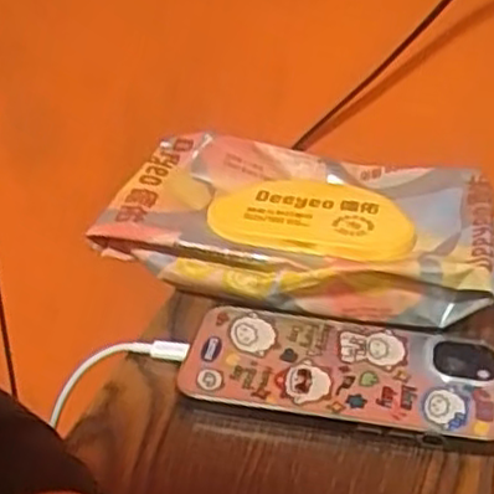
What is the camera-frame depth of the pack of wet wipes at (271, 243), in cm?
46.3
